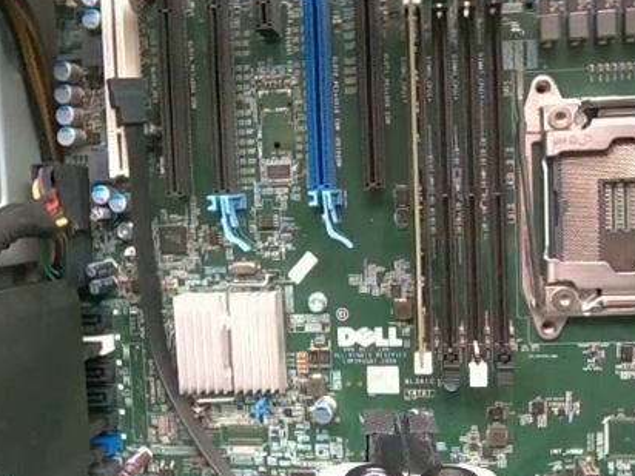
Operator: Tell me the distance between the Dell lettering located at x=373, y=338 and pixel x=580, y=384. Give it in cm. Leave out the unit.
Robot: 8.5
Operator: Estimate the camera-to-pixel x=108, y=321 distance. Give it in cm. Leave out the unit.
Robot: 27.1
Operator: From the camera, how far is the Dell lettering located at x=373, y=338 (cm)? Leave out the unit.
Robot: 25.1
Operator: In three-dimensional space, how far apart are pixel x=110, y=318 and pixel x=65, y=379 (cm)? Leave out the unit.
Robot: 4.0
